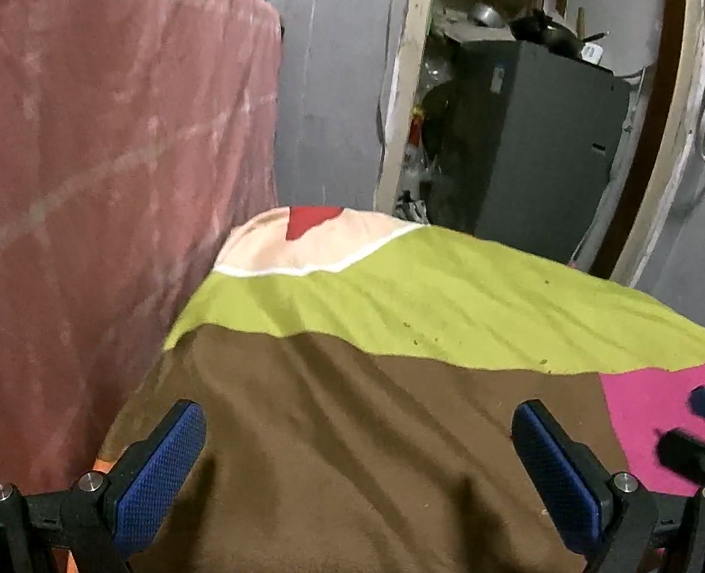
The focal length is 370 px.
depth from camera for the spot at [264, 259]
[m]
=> 0.274 m
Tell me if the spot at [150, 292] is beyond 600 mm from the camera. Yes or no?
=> no
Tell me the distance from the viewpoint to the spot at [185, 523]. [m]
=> 0.106 m
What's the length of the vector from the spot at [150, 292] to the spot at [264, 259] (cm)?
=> 9.1 cm
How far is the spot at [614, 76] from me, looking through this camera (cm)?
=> 82.1 cm
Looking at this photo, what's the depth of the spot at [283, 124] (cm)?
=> 61.0 cm
